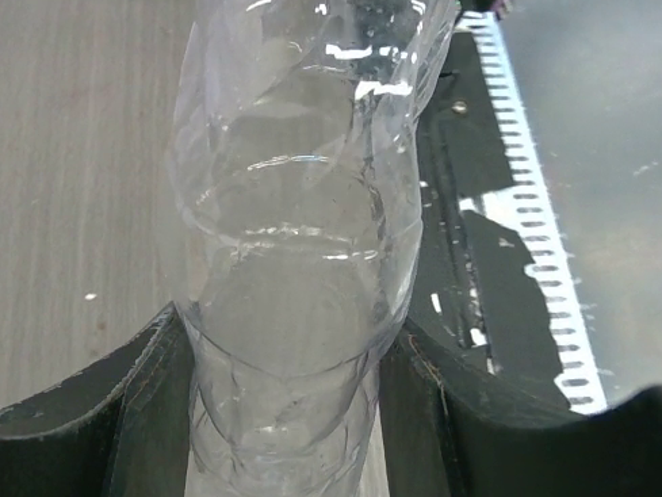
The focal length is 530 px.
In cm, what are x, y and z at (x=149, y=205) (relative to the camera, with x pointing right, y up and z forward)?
(-12.4, 3.0, 35.6)

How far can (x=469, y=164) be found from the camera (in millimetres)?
395

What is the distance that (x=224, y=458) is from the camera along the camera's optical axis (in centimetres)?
12.2

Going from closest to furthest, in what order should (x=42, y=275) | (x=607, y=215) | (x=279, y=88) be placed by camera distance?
(x=279, y=88) < (x=42, y=275) < (x=607, y=215)

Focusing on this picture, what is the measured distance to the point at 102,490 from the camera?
63 mm

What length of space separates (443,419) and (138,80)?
38.9 cm

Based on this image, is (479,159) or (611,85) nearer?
(479,159)

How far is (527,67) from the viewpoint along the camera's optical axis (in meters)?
0.438

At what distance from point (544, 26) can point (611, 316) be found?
252 millimetres

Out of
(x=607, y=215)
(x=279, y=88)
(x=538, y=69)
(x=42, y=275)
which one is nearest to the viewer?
(x=279, y=88)

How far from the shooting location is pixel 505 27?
0.453m

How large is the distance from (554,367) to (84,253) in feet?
1.016

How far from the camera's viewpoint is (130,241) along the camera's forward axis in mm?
344

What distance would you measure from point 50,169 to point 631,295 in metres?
0.406

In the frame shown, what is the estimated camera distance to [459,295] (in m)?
0.356

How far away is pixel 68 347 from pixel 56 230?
8.0 centimetres

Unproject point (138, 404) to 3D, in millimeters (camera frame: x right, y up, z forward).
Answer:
(-29, -24, 79)

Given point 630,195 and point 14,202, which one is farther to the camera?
point 630,195

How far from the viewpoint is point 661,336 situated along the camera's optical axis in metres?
0.358

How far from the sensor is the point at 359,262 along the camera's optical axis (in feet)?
0.357

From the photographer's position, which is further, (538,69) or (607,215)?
(538,69)

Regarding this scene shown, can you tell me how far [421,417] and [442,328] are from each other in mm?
269

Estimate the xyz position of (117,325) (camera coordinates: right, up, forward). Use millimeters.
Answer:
(-133, -48, 322)
